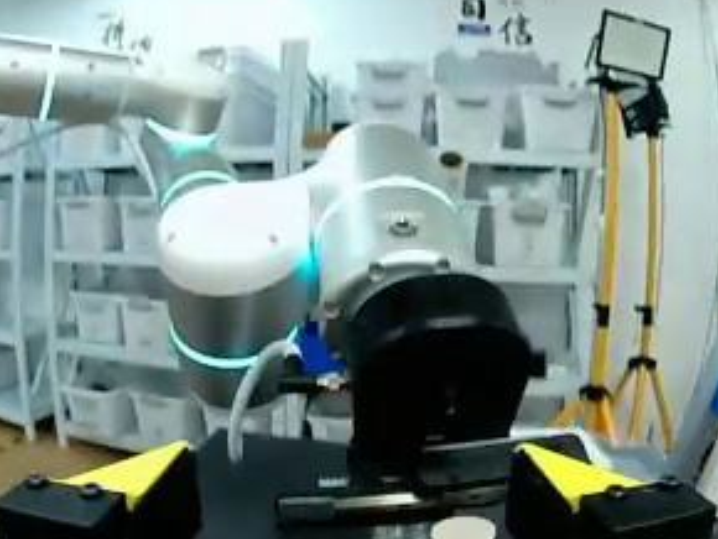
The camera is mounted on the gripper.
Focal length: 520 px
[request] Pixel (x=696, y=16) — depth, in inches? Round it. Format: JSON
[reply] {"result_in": 82}
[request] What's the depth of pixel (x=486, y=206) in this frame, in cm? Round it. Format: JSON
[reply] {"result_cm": 177}
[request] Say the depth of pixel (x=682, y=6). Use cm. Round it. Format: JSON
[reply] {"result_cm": 209}
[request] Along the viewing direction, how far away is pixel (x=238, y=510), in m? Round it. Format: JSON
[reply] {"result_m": 0.54}
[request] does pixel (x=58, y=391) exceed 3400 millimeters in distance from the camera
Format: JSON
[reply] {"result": false}
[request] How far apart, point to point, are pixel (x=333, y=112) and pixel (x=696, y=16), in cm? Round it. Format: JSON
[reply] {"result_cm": 200}
